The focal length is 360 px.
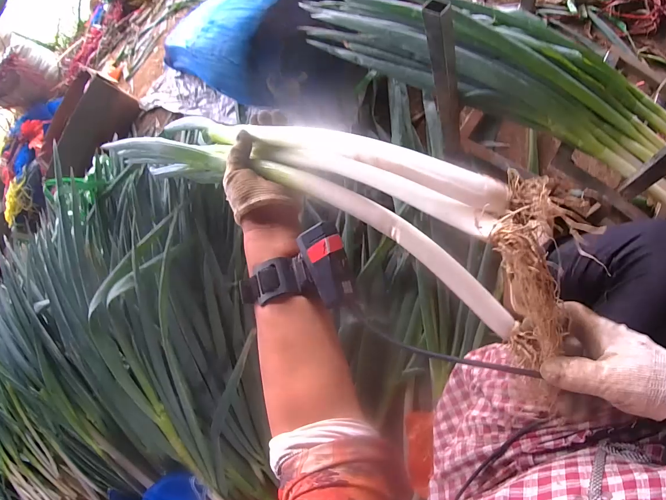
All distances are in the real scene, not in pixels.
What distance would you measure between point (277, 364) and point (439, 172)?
18.9cm

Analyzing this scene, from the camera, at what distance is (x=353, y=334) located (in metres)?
0.65

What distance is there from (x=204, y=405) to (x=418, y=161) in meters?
0.61

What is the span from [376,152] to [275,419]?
0.725 ft

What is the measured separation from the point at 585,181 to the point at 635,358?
36.8cm

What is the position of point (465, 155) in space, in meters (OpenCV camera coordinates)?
(0.255, -0.193, 0.655)

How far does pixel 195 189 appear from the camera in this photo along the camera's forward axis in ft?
2.23

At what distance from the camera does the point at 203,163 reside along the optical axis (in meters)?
0.41

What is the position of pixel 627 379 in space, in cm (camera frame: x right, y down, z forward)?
(18.6, 8.2, 15.9)

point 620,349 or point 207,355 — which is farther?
point 207,355

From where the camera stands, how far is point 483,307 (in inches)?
9.59

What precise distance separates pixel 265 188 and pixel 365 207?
0.341 ft

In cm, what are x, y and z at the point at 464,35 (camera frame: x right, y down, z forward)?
(18.0, -33.5, 44.5)

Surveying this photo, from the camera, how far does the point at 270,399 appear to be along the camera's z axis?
0.27 metres

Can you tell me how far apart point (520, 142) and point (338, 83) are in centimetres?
41.8

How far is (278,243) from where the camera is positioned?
317 millimetres

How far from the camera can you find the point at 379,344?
0.67 m

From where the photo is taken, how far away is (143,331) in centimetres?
52.8

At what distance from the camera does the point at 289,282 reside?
30.2 centimetres
